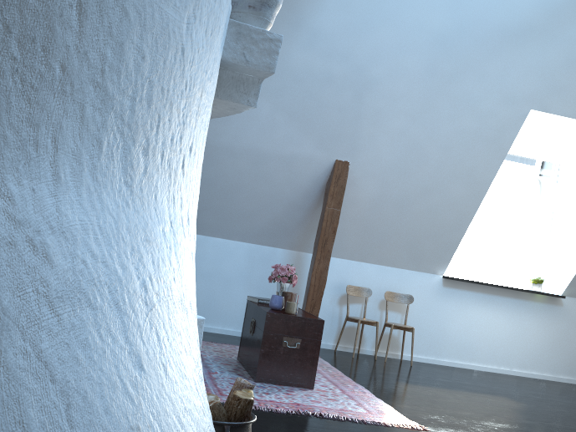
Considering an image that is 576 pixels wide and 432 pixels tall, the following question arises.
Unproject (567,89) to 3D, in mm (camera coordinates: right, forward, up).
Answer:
(2531, 6659, 1144)

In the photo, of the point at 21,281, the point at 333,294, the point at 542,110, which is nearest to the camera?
the point at 21,281

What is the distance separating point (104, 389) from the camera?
1.15m

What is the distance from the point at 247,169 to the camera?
7053 millimetres

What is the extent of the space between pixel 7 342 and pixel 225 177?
240 inches

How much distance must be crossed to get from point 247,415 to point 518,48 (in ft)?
15.6

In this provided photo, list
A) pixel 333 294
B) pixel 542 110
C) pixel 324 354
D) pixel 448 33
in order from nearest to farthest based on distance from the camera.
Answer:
pixel 448 33 → pixel 542 110 → pixel 324 354 → pixel 333 294

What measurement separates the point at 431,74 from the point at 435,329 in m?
2.93

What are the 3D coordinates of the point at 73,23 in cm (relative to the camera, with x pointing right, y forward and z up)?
(-38, 130, 34)

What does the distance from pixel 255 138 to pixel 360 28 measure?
1.41m

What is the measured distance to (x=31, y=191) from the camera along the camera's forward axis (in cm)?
121

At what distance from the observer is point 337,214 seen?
7105mm

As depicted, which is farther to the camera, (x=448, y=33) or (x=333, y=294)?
(x=333, y=294)

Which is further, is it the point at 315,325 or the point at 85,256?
the point at 315,325

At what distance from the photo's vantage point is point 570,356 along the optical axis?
27.4 feet

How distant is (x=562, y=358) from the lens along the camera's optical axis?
8.34 metres

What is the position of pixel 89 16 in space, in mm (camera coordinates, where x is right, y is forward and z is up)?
(-356, 1326, 359)

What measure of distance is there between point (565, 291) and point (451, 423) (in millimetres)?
4033

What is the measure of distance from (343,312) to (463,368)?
4.89 feet

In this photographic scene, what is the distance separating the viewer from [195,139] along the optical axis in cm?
185

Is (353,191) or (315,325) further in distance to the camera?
(353,191)

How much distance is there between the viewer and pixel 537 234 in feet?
79.6

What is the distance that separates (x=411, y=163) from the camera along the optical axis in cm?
710
